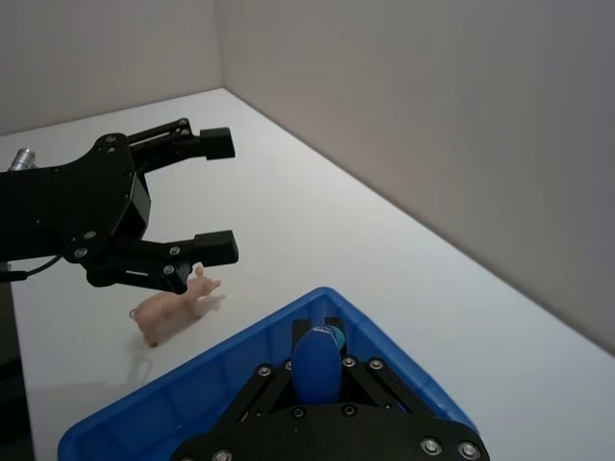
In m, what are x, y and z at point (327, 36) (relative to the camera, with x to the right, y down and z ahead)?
(0.033, -0.302, 0.582)

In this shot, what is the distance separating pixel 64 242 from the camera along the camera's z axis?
17.6 cm

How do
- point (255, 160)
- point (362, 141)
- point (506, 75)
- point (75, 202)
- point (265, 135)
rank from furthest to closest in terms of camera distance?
point (265, 135) > point (255, 160) > point (362, 141) > point (506, 75) > point (75, 202)

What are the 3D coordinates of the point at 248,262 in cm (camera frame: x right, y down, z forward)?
(-7.4, 4.1, 49.1)

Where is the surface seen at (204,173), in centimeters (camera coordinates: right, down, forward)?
(-17.3, -9.9, 64.5)

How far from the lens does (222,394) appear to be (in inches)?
13.34

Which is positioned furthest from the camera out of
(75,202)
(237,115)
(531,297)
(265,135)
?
(237,115)

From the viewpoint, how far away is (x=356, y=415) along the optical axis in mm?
116

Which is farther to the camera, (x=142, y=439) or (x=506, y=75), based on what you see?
(x=506, y=75)

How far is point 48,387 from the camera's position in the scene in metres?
0.360

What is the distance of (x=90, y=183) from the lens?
19.9 centimetres

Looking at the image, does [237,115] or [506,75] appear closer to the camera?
[506,75]

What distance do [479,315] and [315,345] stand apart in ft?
1.139

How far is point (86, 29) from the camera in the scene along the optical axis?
29.15 inches

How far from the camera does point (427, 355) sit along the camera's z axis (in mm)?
390

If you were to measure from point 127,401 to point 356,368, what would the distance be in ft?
0.705

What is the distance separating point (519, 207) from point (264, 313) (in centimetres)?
31.3

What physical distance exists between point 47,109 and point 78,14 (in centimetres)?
20.4

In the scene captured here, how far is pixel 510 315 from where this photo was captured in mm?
425

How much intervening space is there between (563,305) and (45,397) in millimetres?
547

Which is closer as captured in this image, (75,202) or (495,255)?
(75,202)

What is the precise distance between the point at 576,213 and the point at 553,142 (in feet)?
0.247

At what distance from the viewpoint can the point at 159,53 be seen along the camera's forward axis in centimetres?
83.3
